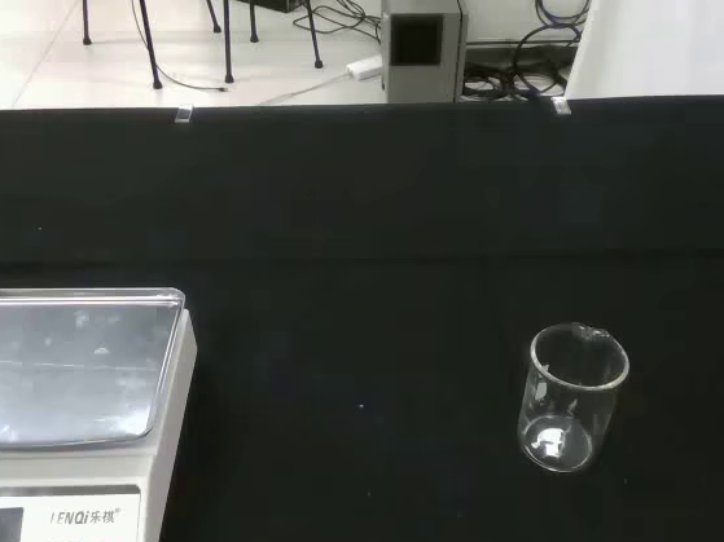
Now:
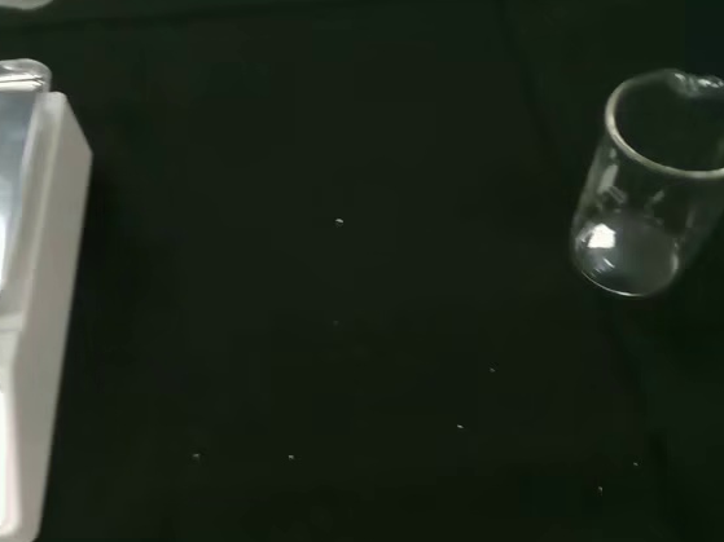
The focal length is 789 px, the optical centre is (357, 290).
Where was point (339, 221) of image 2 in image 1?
[361, 406]
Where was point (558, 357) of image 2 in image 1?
[505, 509]
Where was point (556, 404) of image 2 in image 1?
[501, 540]
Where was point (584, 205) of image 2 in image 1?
[525, 408]
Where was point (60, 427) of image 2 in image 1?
[163, 529]
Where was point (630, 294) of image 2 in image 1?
[558, 470]
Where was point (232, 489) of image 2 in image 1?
out of view
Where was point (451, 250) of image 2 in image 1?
[437, 431]
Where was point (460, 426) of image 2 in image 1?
out of view
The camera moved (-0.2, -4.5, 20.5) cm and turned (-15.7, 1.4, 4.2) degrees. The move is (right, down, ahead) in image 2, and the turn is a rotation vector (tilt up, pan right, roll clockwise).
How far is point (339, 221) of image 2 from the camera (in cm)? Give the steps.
Same point in image 1: (361, 406)
Lens distortion: small
Without the rotation = (361, 406) rotated by (15.7, -1.4, -4.2) degrees = (342, 189)
Parallax in y = 189 − 221 = -32 px
Pixels from centre = 189 − 290 = -101 px
Depth = (focal length × move down − pixels from centre × move ahead) / parallax = (789 × (-4.5) − (-101) × 20.5) / (-32) = (-3550.5 − (-2070.5)) / (-32) = -1480 / (-32) = 46.2 cm
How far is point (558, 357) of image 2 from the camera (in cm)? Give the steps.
Same point in image 1: (505, 509)
Lens distortion: small
Without the rotation = (505, 509) rotated by (15.7, -1.4, -4.2) degrees = (488, 277)
Parallax in y = 277 − 357 = -80 px
Pixels from centre = 277 − 290 = -13 px
Depth = (focal length × move down − pixels from centre × move ahead) / parallax = (789 × (-4.5) − (-13) × 20.5) / (-80) = (-3550.5 − (-266.5)) / (-80) = -3284 / (-80) = 41.0 cm
